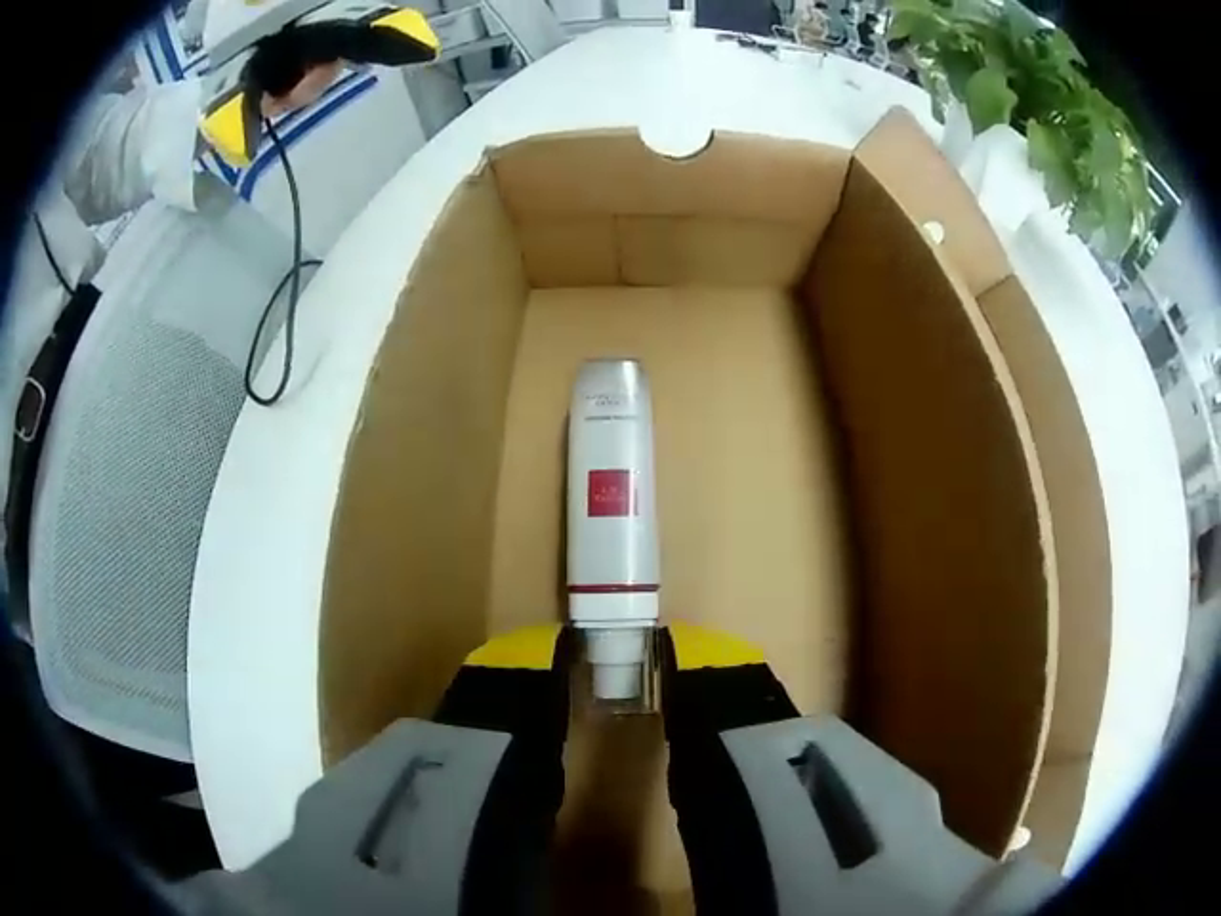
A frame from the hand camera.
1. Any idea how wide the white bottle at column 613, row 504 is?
approximately 2.8 cm
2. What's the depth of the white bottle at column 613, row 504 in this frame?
approximately 12.5 cm
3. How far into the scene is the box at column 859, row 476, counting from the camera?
approximately 13.9 cm
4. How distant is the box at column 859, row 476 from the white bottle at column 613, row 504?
approximately 9.9 cm
